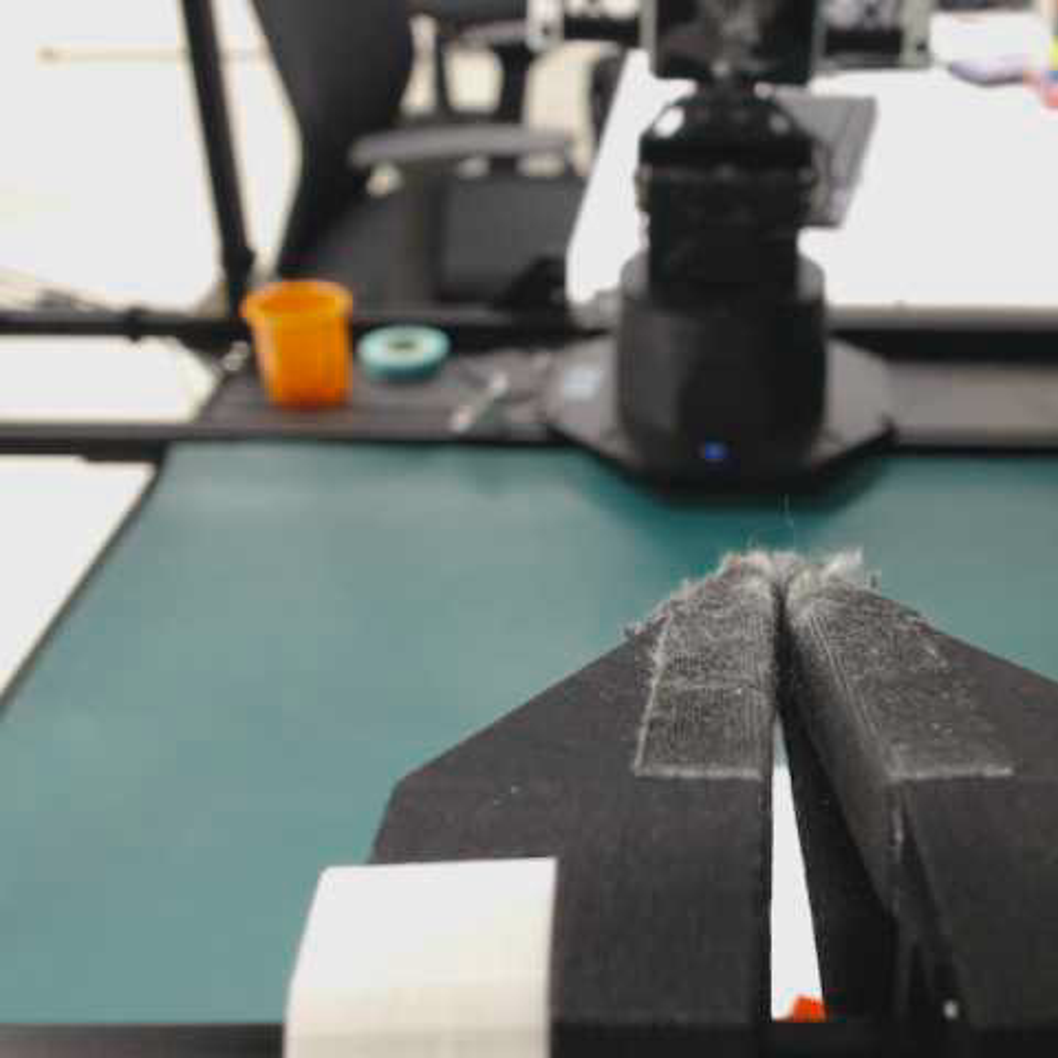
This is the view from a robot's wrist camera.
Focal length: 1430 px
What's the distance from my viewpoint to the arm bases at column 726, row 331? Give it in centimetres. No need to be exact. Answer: Estimated at 74 cm.
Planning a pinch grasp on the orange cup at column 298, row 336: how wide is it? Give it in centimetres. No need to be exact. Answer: About 6 cm.
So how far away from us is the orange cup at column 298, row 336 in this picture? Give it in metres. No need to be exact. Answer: Approximately 0.82 m.
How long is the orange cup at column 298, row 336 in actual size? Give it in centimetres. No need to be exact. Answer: Probably 8 cm.
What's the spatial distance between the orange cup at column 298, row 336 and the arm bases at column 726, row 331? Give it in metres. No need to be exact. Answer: 0.25 m or so.
